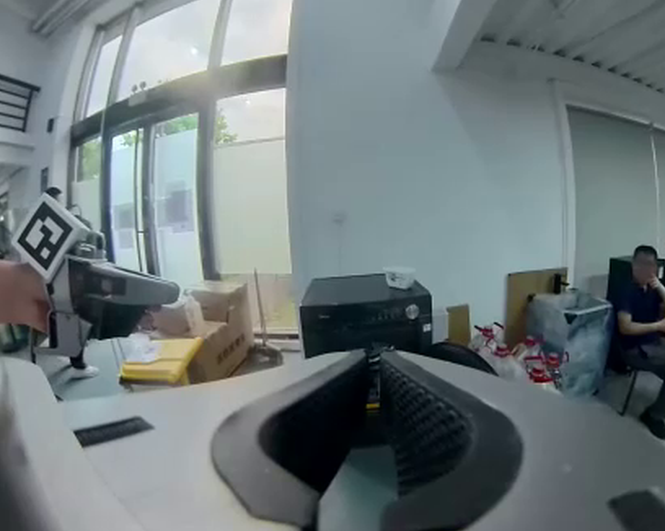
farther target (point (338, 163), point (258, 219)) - Point (258, 219)
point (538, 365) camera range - 1.00 meters
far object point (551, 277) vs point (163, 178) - Point (163, 178)
